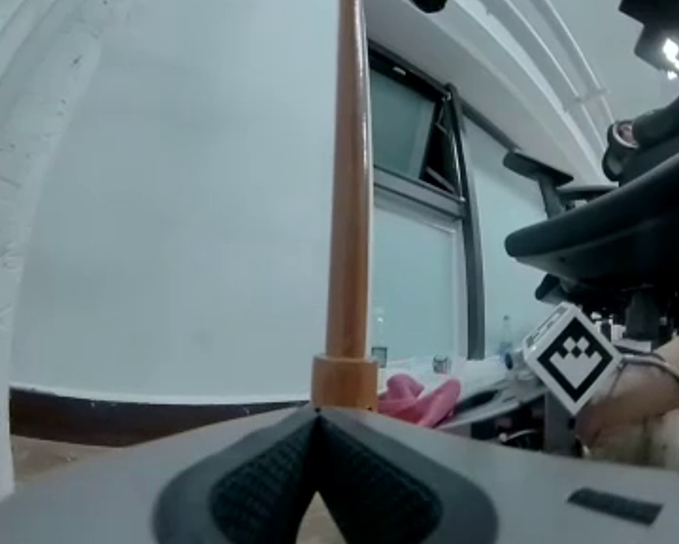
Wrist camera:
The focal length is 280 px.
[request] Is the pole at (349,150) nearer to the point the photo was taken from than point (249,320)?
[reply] Yes
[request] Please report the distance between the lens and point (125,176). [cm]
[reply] 43.7 cm
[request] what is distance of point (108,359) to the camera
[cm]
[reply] 39.3 cm
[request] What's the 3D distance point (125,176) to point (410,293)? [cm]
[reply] 107.5 cm
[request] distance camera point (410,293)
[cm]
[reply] 120.3 cm
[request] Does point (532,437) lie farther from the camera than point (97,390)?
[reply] No
